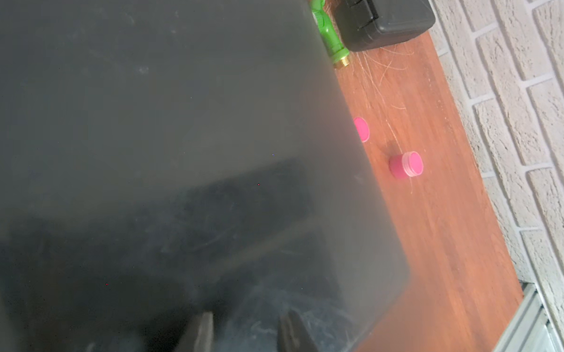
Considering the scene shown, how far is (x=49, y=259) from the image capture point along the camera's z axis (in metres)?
0.078

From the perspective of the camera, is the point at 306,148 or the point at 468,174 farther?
the point at 468,174

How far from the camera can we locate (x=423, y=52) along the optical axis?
0.614 metres

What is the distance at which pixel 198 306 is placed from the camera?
9.9 centimetres

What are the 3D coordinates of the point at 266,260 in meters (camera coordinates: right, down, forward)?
(-0.006, 0.028, 0.117)

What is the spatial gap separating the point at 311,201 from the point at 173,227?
0.204 feet

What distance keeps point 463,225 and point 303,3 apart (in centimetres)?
54.1

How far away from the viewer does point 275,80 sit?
0.461 feet

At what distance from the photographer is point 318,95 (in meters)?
0.156

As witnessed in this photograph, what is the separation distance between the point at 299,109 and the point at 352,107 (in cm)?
33.4

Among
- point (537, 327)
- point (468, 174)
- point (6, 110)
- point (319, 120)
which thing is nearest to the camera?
point (6, 110)

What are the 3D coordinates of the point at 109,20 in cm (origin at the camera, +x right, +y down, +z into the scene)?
(-5.9, -5.0, 9.8)

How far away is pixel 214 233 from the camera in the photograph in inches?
4.20

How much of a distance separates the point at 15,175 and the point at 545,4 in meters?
0.778

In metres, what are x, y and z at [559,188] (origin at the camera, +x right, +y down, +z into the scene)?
(0.503, 0.016, 0.645)

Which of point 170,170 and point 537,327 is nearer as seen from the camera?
point 170,170

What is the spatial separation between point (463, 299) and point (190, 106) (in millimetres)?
572

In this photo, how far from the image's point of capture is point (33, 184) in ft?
0.260

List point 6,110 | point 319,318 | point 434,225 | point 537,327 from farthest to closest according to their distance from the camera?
point 537,327 > point 434,225 > point 319,318 > point 6,110

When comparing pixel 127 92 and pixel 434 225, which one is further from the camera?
pixel 434 225

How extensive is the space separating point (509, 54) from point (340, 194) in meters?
0.668

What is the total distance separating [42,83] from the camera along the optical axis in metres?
0.084

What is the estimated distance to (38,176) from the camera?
8.0 centimetres
